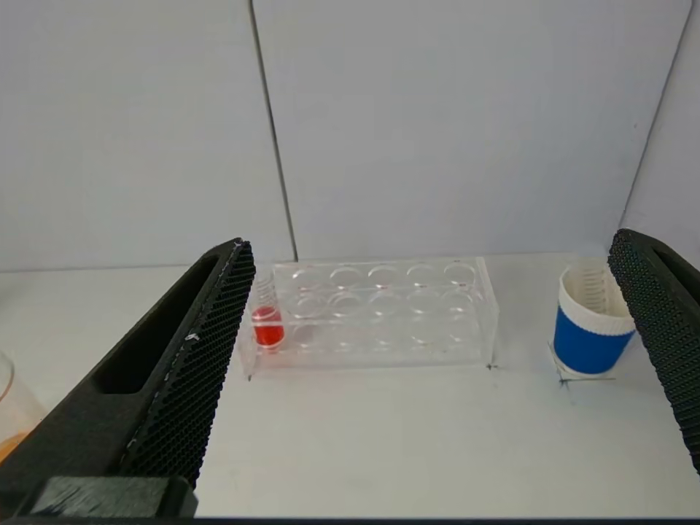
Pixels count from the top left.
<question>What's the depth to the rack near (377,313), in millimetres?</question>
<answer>481</answer>
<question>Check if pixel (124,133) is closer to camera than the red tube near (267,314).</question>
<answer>no</answer>
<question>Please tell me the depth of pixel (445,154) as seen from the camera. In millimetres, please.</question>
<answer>505</answer>
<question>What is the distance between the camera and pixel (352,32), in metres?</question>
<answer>0.432</answer>
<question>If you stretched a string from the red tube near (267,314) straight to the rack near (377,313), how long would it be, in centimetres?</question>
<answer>11.0</answer>
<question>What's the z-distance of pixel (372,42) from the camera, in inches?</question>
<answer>17.2</answer>
